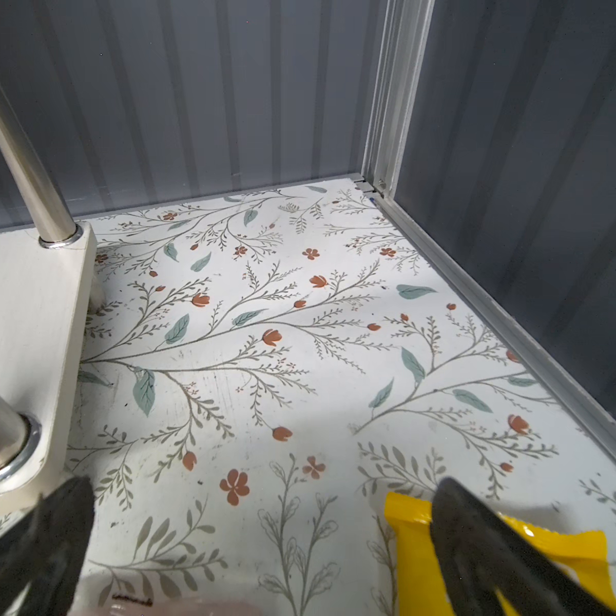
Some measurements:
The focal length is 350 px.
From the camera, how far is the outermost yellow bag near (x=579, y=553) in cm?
Close to 14.9 cm.

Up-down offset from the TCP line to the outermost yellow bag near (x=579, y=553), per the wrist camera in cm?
A correction of 7.1 cm down.

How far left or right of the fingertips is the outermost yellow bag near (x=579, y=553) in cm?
13.9 cm to the right, roughly.

